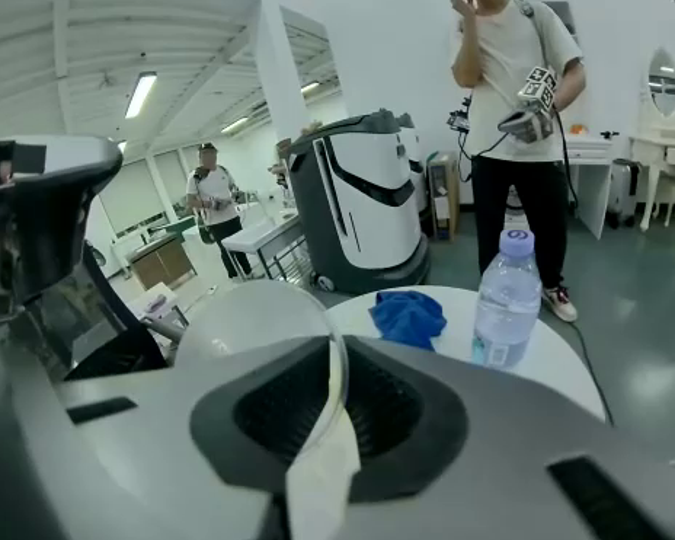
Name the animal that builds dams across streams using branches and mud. The beaver.
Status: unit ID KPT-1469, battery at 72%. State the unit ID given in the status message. The unit ID is KPT-1469.
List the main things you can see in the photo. There is a plastic bottle, a crumpled blue cloth, a round white table, a large white and dark machine, two people, and some desks.
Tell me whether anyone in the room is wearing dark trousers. Yes, someone is.
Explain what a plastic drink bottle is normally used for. It is normally used for holding and carrying water or other drinks.
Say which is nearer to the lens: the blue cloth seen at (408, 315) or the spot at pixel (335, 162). The blue cloth seen at (408, 315).
